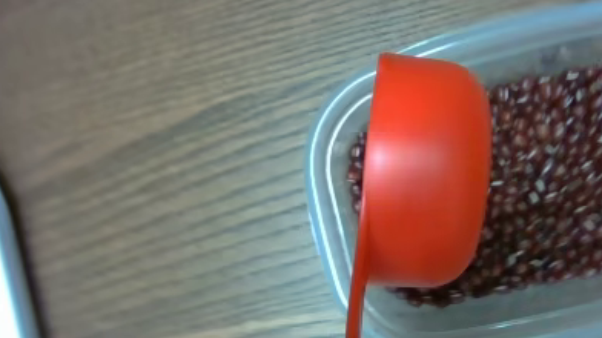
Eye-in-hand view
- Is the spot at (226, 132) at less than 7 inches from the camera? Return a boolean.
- false
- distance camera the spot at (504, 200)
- about 8.5 inches
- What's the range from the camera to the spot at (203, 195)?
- about 11.0 inches
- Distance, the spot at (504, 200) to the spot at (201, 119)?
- about 6.5 inches
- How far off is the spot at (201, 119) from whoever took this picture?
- about 11.2 inches
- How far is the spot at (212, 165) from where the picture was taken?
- about 11.0 inches
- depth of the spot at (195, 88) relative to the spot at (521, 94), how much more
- about 2.9 inches
